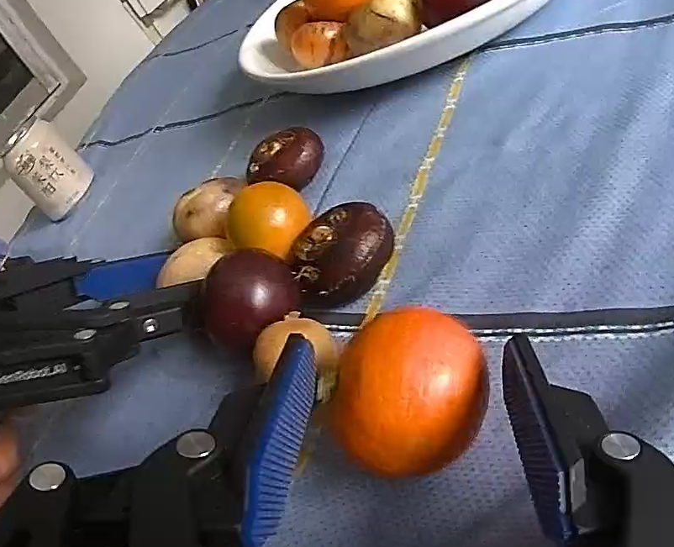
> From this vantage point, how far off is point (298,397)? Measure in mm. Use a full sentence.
Point (298,397) sits 107 mm from the camera.
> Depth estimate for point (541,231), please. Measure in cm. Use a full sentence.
Point (541,231) sits 16.8 cm from the camera.
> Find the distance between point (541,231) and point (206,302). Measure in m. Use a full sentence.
distance from point (541,231) to point (206,302) is roughly 0.122 m
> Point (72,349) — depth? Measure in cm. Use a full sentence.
Point (72,349) has a depth from the camera of 15.1 cm.
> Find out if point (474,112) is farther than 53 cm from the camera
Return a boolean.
false
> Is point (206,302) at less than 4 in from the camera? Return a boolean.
false
